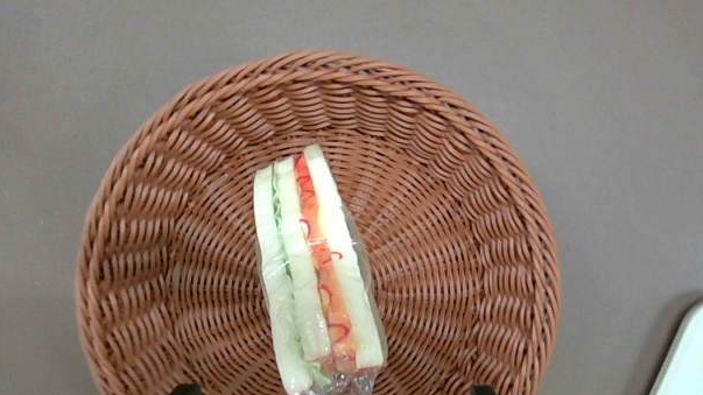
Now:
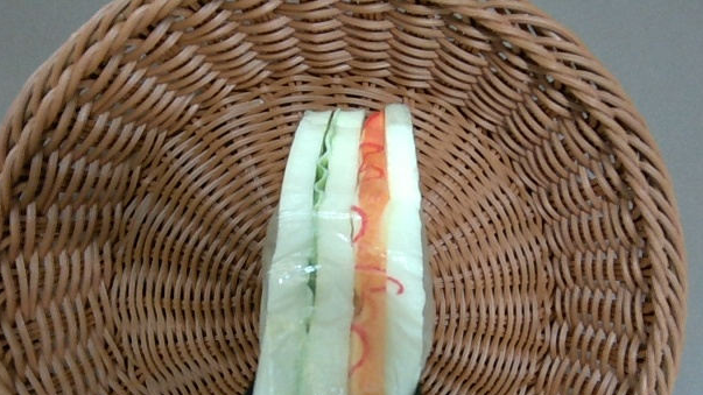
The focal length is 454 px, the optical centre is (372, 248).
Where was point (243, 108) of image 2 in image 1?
[216, 184]
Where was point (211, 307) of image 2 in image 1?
[244, 321]
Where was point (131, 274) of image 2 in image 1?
[184, 319]
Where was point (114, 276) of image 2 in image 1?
[174, 324]
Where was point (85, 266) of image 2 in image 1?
[154, 323]
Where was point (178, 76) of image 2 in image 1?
[170, 180]
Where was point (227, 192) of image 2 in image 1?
[226, 241]
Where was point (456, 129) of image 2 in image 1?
[359, 144]
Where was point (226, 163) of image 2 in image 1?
[219, 223]
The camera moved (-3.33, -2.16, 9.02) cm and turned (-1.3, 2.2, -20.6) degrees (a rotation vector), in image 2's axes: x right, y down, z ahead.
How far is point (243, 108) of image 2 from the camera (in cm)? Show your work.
Match in image 1: (216, 184)
Lens distortion: small
Corrected for the turn = (216, 184) rotated by (1.3, -2.2, 20.6) degrees = (231, 118)
Shift in x = 231 - 243 = -12 px
Pixels from centre = 231 - 372 = -141 px
Depth = (focal length * move right - pixels from centre * move ahead) / shift = (454 * (-3.33) - (-141) * 9.02) / (-12) = (-1511.82 - (-1271.82)) / (-12) = -240 / (-12) = 20.0 cm
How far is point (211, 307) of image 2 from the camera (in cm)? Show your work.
Match in image 1: (244, 321)
Lens distortion: small
Corrected for the turn = (244, 321) rotated by (1.3, -2.2, 20.6) degrees = (210, 258)
Shift in y = 258 - 307 = -49 px
Pixels from centre = 258 - 248 = 10 px
Depth = (focal length * move down - pixels from centre * move ahead) / shift = (454 * (-2.16) - 10 * 9.02) / (-49) = (-980.64 - 90.2) / (-49) = -1070.84 / (-49) = 21.9 cm
